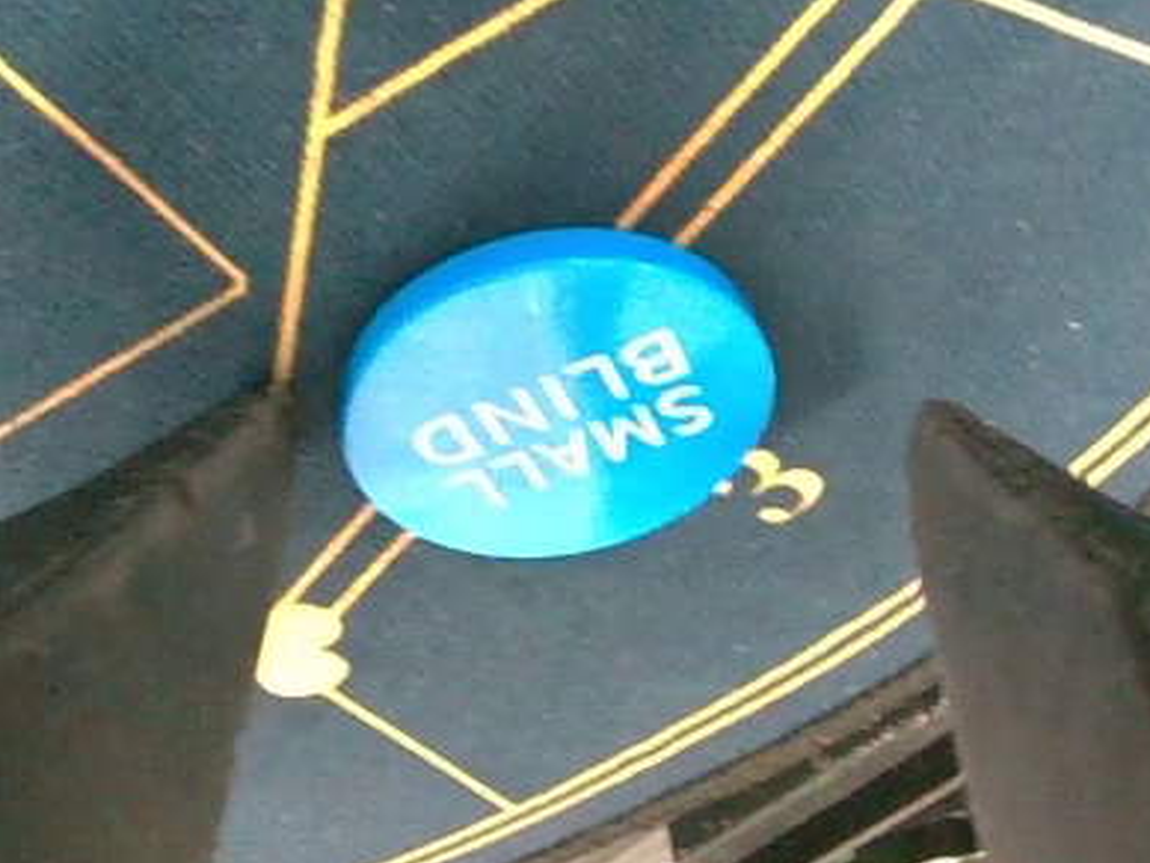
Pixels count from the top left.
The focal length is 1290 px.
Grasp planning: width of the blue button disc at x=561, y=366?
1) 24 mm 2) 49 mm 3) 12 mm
2
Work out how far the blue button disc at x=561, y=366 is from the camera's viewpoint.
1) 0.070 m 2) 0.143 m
2
